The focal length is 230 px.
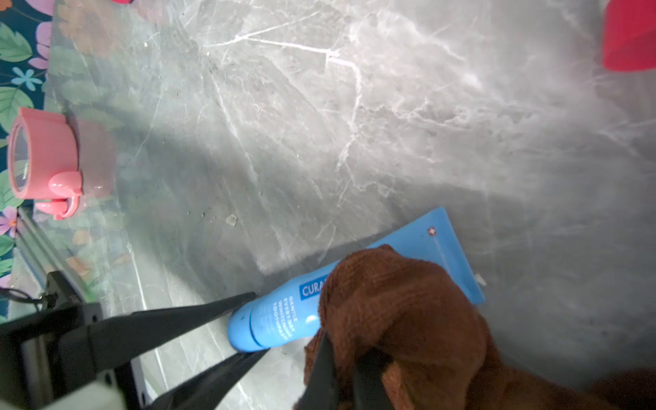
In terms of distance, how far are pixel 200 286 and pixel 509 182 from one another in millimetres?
240

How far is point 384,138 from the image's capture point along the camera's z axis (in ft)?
0.435

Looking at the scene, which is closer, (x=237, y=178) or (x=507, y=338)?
(x=507, y=338)

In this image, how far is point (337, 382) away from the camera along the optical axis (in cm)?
6.6

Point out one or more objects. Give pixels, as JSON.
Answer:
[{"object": "bunched brown cloth", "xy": [391, 302]}]

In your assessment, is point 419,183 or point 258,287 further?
point 258,287

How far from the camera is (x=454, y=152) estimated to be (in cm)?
11.7

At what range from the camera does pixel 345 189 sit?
143 mm

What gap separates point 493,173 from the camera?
11.0cm

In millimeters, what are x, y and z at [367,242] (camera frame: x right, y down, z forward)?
(19, 23, 137)

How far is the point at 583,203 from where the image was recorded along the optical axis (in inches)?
3.78

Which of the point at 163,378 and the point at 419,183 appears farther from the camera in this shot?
the point at 163,378

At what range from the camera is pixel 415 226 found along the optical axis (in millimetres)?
115

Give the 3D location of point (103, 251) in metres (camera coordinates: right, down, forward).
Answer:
(-0.297, 0.061, 0.293)

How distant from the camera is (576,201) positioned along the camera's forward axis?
9.7 centimetres

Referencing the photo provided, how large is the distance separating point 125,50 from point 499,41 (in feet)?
1.212

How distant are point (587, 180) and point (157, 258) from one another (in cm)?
32.8

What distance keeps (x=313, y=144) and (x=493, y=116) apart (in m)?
0.100
